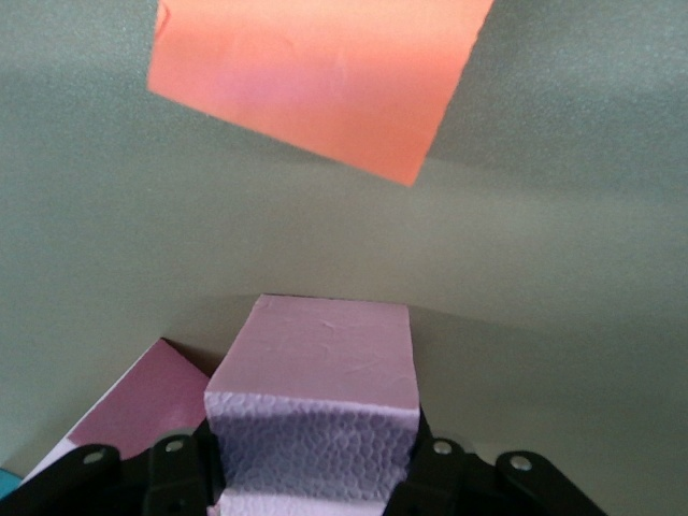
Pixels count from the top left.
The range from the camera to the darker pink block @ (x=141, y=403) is 0.16 m.
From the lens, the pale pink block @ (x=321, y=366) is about 0.13 m away.
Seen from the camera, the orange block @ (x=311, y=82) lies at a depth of 0.09 m.
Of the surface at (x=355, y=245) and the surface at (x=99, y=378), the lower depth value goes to the surface at (x=355, y=245).
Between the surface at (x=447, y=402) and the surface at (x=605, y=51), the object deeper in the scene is the surface at (x=447, y=402).
